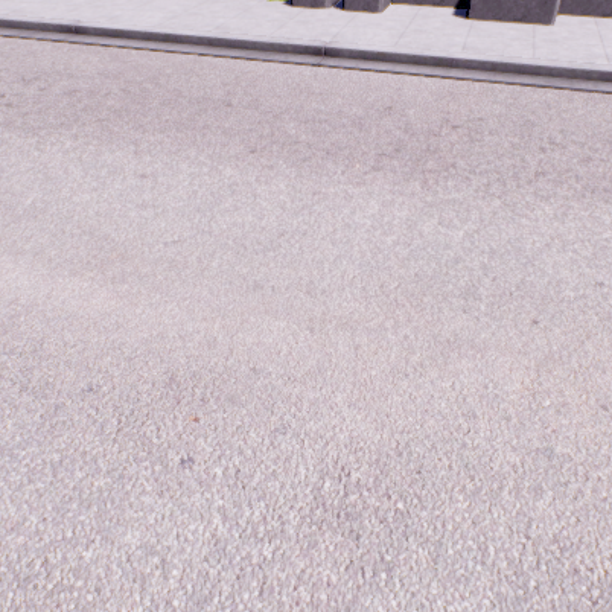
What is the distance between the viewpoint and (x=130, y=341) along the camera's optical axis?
4653mm

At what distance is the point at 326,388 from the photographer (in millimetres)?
4109

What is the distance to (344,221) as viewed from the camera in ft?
19.3

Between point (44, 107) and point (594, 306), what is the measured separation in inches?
359

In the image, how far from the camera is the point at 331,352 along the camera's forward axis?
440 cm

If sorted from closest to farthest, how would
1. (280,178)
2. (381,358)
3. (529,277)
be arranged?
(381,358)
(529,277)
(280,178)

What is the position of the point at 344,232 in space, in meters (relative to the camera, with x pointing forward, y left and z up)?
(5.71, -0.48, 0.87)

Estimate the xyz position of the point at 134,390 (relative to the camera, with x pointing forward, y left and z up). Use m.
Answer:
(4.24, 1.42, -0.71)

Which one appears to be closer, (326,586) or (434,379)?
(326,586)

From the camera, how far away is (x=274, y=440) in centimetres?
380

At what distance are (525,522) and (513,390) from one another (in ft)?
3.64

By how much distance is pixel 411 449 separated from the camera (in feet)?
12.0

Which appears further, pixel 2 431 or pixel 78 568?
pixel 2 431

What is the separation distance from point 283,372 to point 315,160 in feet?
12.6

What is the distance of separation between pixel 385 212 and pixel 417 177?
988 millimetres

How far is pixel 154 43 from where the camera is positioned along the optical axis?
11079 millimetres

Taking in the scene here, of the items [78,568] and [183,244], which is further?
[183,244]

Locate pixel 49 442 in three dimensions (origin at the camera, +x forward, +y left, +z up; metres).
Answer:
(3.94, 1.95, -1.05)

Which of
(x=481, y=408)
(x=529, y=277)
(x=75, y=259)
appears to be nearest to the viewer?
(x=481, y=408)

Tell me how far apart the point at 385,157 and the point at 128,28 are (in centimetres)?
775

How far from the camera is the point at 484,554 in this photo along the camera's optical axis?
3.08m

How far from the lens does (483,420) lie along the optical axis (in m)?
3.78

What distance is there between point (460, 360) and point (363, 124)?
16.4ft
